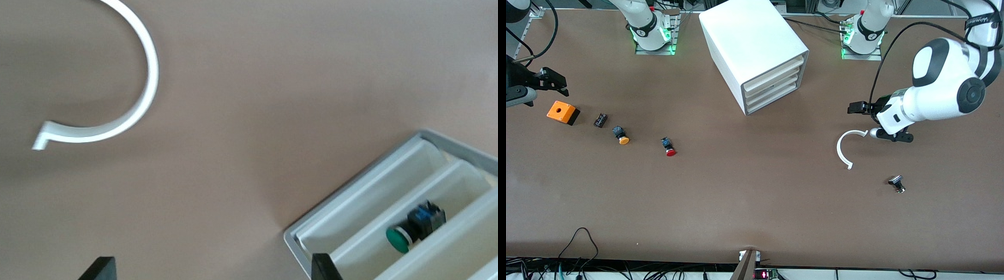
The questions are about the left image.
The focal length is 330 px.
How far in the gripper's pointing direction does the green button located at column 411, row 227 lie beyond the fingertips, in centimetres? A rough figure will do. 28 cm in the pointing direction.
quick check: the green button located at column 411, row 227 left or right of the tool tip It's right for the green button located at column 411, row 227.
